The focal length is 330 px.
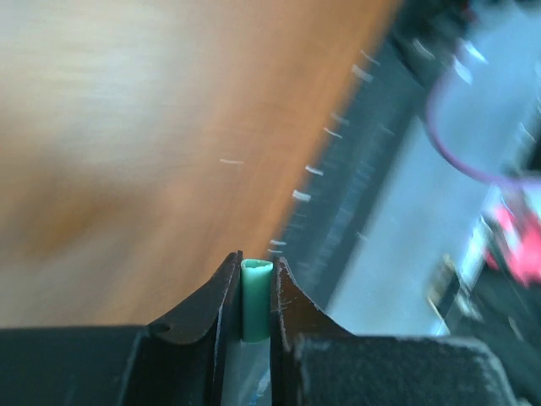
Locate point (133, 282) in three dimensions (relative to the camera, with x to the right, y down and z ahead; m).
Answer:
(-0.082, 0.045, 0.190)

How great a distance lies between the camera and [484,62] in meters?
0.390

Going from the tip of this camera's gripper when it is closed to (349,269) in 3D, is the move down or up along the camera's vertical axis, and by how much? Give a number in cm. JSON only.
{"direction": "down", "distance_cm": 3.9}

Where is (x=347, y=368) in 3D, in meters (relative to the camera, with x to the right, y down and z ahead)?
(0.007, 0.015, 0.031)

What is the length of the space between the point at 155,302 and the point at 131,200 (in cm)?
6.8

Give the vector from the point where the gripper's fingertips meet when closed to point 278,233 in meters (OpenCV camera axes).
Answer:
(0.010, -0.003, 0.107)

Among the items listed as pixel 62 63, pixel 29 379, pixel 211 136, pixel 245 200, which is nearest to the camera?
pixel 29 379

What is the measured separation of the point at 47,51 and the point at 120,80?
0.097ft

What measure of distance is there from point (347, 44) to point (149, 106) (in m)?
0.158

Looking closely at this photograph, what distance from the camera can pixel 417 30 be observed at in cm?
29.5

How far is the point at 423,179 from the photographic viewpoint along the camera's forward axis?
14.88 inches

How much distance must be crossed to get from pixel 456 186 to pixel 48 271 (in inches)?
17.97

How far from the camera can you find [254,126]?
21.3 centimetres

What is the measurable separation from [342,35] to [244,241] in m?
0.167

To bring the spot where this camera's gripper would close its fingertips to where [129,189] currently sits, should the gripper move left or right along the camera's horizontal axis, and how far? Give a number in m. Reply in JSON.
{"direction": "left", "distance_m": 0.070}

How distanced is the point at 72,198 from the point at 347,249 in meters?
0.235

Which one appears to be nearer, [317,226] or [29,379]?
[29,379]

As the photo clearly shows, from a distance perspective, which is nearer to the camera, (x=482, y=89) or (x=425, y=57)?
(x=425, y=57)

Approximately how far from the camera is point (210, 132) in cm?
19.5

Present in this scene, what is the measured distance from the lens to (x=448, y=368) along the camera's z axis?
0.031m

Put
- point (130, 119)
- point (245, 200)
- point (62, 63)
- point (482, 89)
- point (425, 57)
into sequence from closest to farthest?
point (62, 63) < point (130, 119) < point (245, 200) < point (425, 57) < point (482, 89)

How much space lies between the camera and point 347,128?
0.893 feet

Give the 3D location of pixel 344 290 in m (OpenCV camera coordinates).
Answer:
(0.070, 0.086, 0.336)

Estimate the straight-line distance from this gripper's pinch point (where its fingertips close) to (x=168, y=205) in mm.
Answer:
73

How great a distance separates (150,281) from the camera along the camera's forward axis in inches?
7.76

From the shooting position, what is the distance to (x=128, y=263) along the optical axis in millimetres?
185

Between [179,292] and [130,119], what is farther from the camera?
[179,292]
